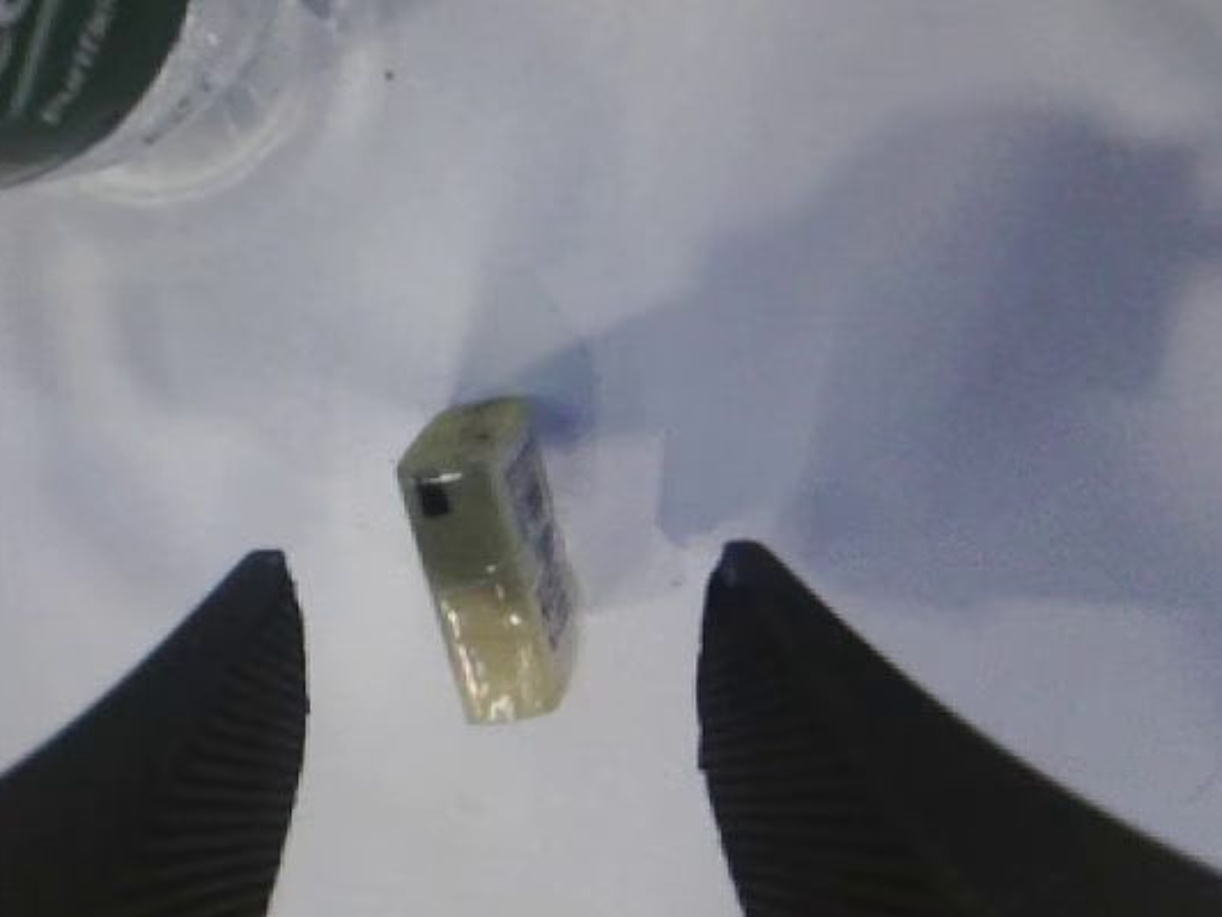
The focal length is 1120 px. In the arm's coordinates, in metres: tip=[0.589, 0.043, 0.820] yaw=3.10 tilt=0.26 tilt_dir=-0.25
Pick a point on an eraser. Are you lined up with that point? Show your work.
Eraser: at (492, 561)
Where the gripper would land: (503, 552)
Error right in the picture: about -0.001 m
Error up in the picture: about -0.001 m
Picture right, in the arm's axes = (cos(yaw), sin(yaw)) = (cos(3.10), sin(3.10)) = (-0.999, 0.042)
Picture up, in the arm's axes = (-sin(yaw), cos(yaw)) = (-0.042, -0.999)
Move = error right * picture right + error up * picture up = -0.001 * (-0.999, 0.042) + (-0.001) * (-0.042, -0.999) = (0.001, 0.001) m
Goal = tip + move = (0.589, 0.043) + (0.001, 0.001) = (0.590, 0.044) m
Length of the move = sqrt(0.001^2 + 0.001^2) = 0.001 m
Lined up (within 0.02 m)? 0.001 < 0.02, so yes
